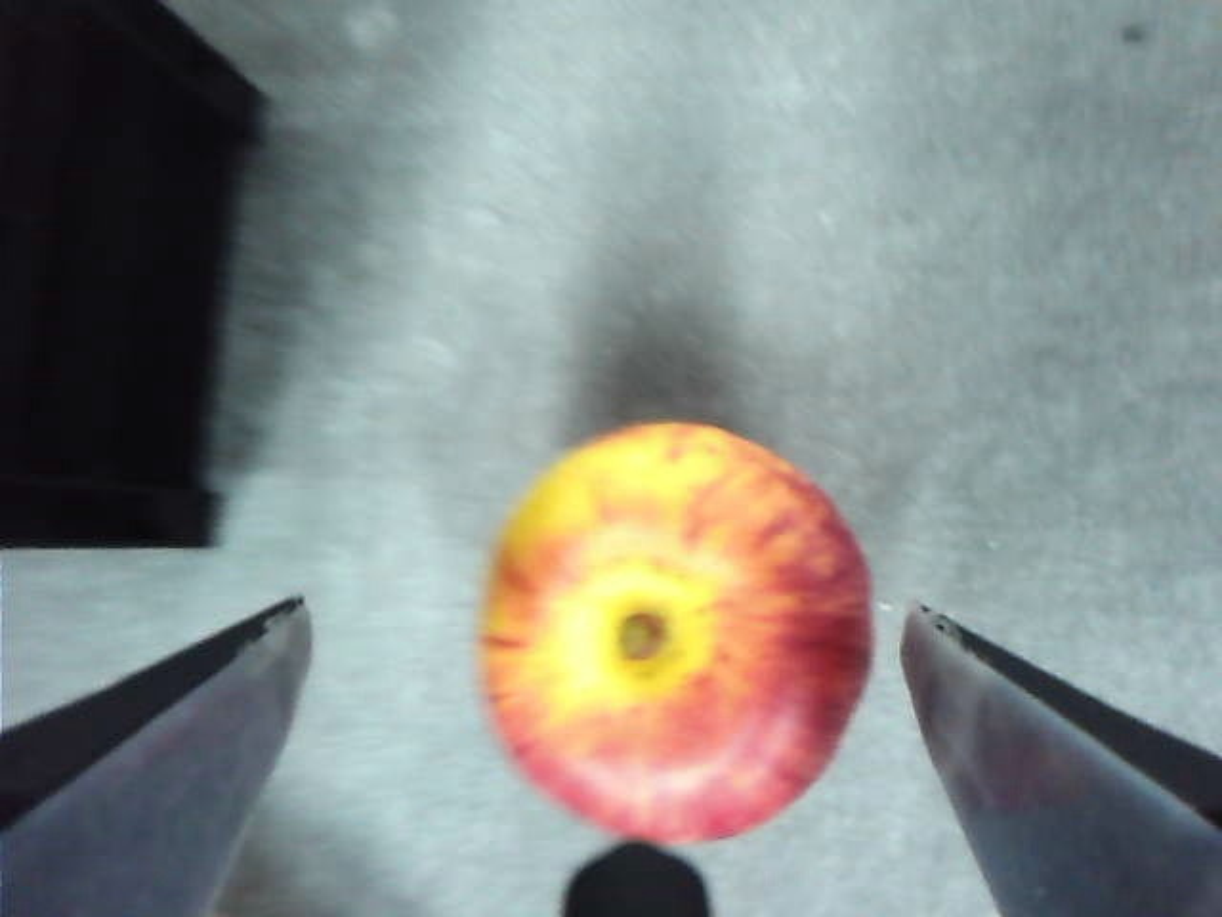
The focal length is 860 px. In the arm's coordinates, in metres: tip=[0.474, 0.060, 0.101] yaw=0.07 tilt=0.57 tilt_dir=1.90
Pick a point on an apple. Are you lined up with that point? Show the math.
Apple: pixel (673, 633)
Spot straight below the gripper: (647, 656)
Offset right in the picture ~ 0.004 m
Offset up in the picture ~ 0.004 m
Picture right, in the arm's axes = (cos(yaw), sin(yaw)) = (cos(0.07), sin(0.07)) = (0.998, 0.070)
Picture up, in the arm's axes = (-sin(yaw), cos(yaw)) = (-0.070, 0.998)
Move = offset right * picture right + offset up * picture up = 0.004 * (0.998, 0.070) + 0.004 * (-0.070, 0.998) = (0.004, 0.004) m
Target = tip + move = (0.474, 0.060) + (0.004, 0.004) = (0.478, 0.064) m
Length of the move = sqrt(0.004**2 + 0.004**2) = 0.006 m
Lined up (within 0.02 m)? 0.006 < 0.02, so yes
